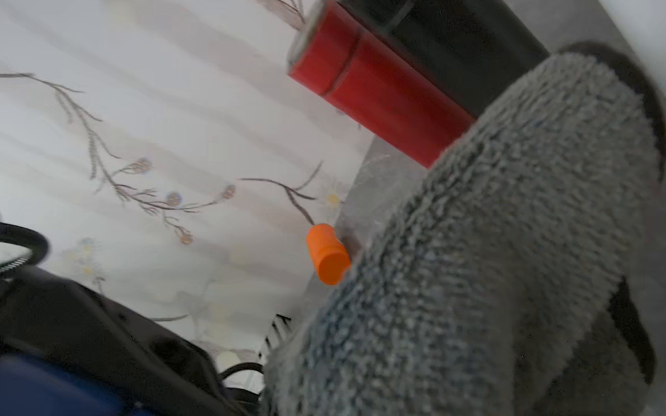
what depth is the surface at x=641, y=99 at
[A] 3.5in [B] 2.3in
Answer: B
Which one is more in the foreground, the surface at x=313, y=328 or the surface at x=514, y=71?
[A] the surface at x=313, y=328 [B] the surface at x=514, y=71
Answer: A
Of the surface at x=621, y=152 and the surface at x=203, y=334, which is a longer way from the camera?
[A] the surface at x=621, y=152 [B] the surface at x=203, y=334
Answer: B
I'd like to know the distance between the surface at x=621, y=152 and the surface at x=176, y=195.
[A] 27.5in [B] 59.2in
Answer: A
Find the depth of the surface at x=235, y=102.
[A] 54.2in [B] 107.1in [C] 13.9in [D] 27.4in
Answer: D
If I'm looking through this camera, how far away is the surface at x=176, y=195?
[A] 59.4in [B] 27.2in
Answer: B
